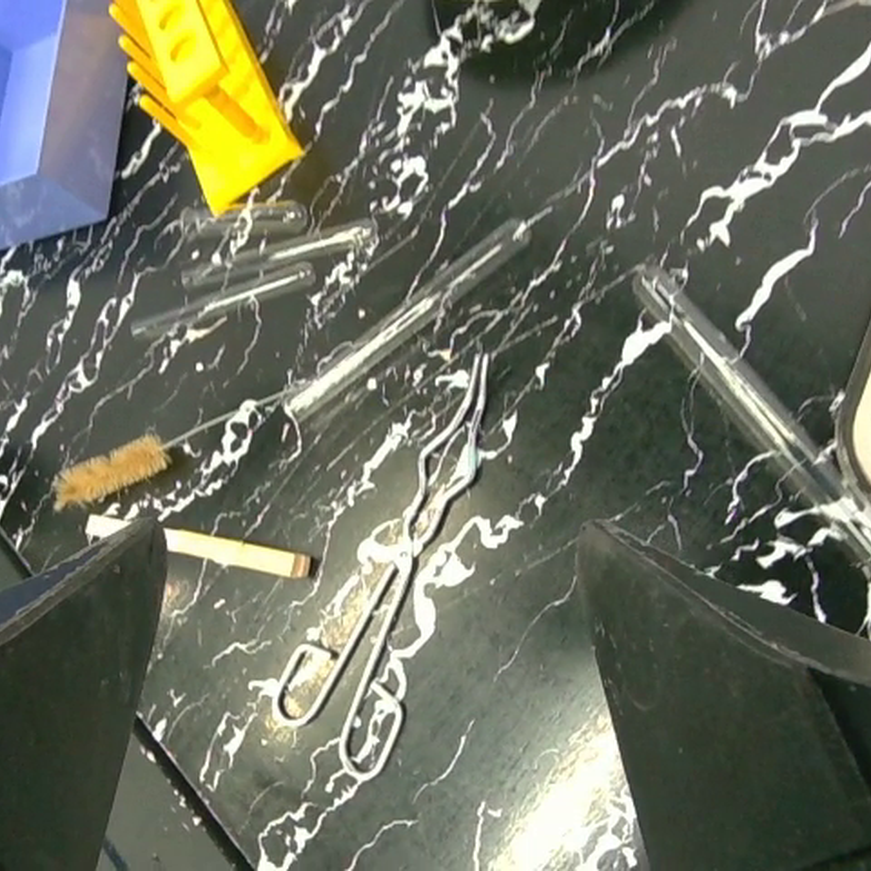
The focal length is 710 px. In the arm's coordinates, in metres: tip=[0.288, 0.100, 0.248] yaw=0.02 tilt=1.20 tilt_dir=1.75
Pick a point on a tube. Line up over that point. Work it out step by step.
Tube: at (730, 380)
Spot straight below the gripper: (561, 608)
Offset right in the image ≈ 0.092 m
Offset up in the image ≈ 0.105 m
Image right, in the arm's axes = (cos(yaw), sin(yaw)) = (cos(0.02), sin(0.02)) = (1.000, 0.020)
Image up, in the arm's axes = (-sin(yaw), cos(yaw)) = (-0.020, 1.000)
Move = offset right × image right + offset up × image up = 0.092 × (1.000, 0.020) + 0.105 × (-0.020, 1.000) = (0.090, 0.107) m
New position = tip + move = (0.288, 0.100) + (0.090, 0.107) = (0.378, 0.207) m
Length of the move = √(0.090² + 0.107²) = 0.140 m
Already lined up (within 0.02 m)? 0.140 ≥ 0.02, so no
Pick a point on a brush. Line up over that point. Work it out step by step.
Brush: at (138, 461)
Spot straight below the gripper: (561, 608)
Offset right in the image ≈ -0.268 m
Offset up in the image ≈ 0.105 m
Image right, in the arm's axes = (cos(yaw), sin(yaw)) = (cos(0.02), sin(0.02)) = (1.000, 0.020)
Image up, in the arm's axes = (-sin(yaw), cos(yaw)) = (-0.020, 1.000)
Move = offset right × image right + offset up × image up = -0.268 × (1.000, 0.020) + 0.105 × (-0.020, 1.000) = (-0.270, 0.100) m
New position = tip + move = (0.288, 0.100) + (-0.270, 0.100) = (0.018, 0.200) m
Length of the move = √((-0.270)² + 0.100²) = 0.288 m
Already lined up (within 0.02 m)? 0.288 ≥ 0.02, so no
